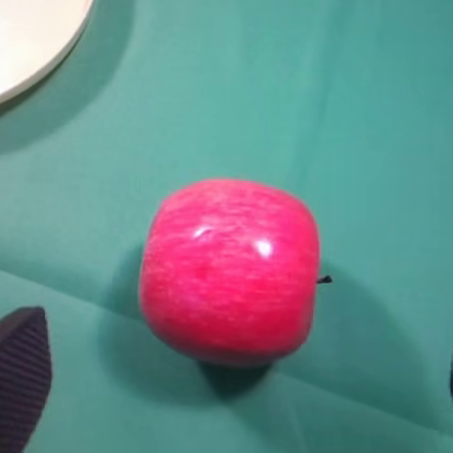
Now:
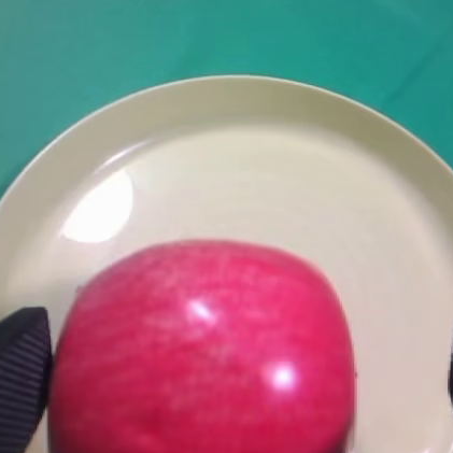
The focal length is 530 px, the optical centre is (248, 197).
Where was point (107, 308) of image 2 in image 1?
moved
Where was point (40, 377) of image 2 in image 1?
on the gripper
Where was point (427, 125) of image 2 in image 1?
out of view
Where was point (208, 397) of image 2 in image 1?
moved
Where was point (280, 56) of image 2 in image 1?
out of view
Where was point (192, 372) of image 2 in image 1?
moved
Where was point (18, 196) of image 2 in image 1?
out of view
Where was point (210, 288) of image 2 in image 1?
moved
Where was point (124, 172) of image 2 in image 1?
out of view
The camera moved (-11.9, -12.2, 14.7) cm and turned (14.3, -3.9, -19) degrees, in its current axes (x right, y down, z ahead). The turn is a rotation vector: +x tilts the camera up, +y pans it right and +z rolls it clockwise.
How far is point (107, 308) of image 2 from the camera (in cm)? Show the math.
In image 1: it moved, so can't triangulate
Depth by eye ~ 10.1 cm
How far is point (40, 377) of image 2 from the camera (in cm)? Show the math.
In image 1: it moves with the camera, so can't triangulate
Depth by eye ~ 11.2 cm
